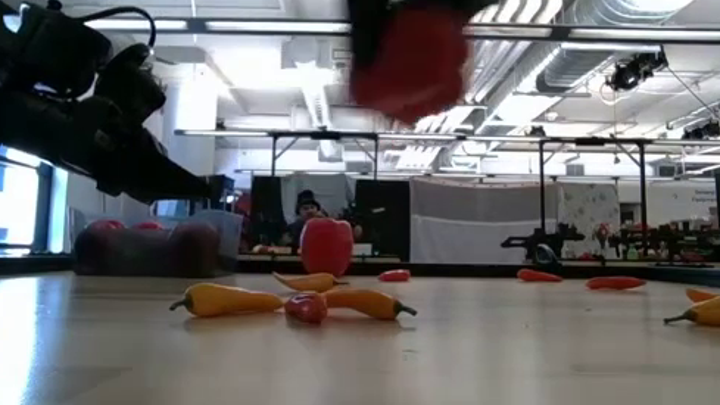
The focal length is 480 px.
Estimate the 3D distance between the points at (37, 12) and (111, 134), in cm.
14.4
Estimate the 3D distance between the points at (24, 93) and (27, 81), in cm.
3.5
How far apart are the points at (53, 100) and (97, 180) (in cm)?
8.3
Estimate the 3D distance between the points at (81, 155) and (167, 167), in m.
0.087
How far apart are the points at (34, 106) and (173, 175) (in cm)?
13.1
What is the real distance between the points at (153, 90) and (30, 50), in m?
0.108
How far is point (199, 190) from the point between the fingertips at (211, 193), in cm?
1.1
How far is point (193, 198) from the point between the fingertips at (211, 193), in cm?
1.6
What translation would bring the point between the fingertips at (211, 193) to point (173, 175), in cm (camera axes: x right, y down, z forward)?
-3.0, -1.6, -1.4
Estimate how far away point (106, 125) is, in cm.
41.9
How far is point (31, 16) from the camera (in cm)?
44.4
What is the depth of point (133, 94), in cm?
43.1
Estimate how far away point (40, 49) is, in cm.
42.9
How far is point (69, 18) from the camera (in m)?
0.440
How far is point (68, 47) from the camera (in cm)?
43.8
